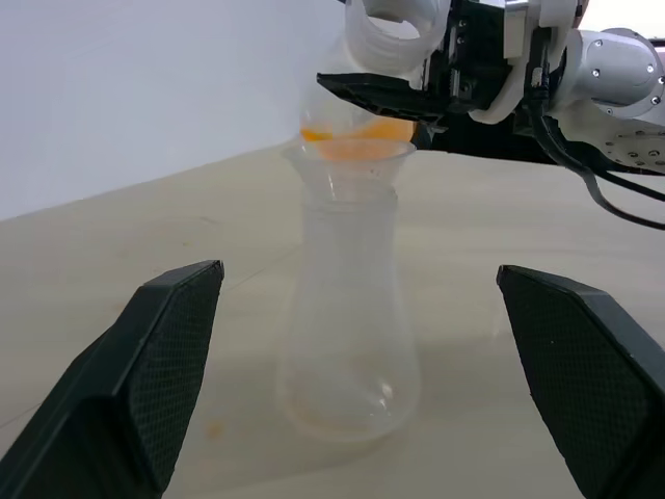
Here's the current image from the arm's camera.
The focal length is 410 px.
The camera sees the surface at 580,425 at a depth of 7 cm.
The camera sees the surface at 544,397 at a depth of 8 cm.
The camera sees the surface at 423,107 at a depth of 24 cm.
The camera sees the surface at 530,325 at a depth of 9 cm.
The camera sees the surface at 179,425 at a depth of 7 cm.
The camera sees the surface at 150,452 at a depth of 6 cm.
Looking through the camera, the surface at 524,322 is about 9 cm away.
